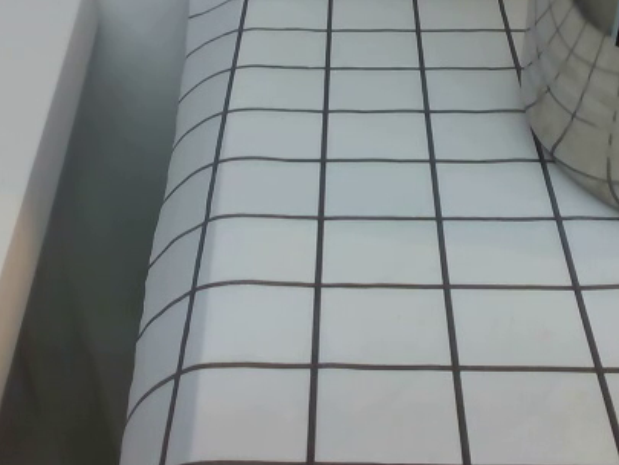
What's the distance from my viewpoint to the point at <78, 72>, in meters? It's 0.459 meters away.
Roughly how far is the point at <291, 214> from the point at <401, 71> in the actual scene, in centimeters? Roughly 10.9 centimeters.
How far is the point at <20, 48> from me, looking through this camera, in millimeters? Close to 445 millimeters.
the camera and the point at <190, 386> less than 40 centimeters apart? yes
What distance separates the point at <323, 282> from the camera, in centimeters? About 32.5 centimeters from the camera.
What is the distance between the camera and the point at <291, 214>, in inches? 13.8 inches from the camera.
